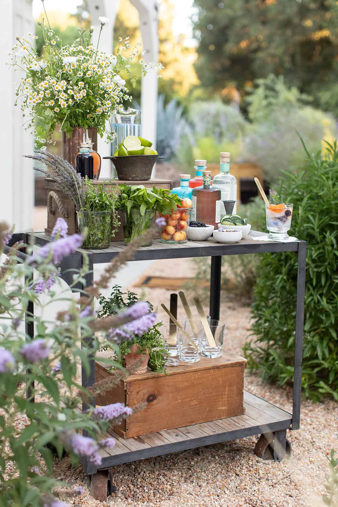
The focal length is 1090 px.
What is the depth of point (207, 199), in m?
3.281
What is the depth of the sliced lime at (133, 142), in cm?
324.6
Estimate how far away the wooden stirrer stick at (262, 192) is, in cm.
329.8
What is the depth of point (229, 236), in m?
3.209
